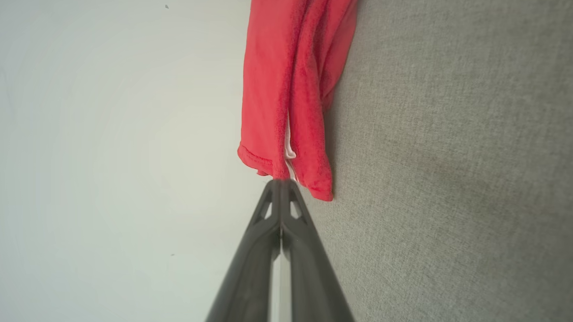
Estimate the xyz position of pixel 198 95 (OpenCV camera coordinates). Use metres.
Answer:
(-0.181, -0.134, 0.514)

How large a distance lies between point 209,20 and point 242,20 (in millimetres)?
60

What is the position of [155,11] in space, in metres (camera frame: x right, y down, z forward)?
(-0.231, -0.264, 0.432)

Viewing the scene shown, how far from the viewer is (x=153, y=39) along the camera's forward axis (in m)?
0.455

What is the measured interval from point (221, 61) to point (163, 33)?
0.363 ft

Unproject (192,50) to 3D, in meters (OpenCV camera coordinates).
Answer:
(-0.178, -0.210, 0.472)

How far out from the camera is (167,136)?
21.48 inches

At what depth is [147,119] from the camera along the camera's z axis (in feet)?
1.724

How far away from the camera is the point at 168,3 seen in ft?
1.404

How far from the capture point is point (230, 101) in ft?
1.721

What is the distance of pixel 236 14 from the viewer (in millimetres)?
450

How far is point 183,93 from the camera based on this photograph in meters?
0.509

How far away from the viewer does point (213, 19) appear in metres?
0.448

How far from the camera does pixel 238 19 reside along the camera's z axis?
454 millimetres
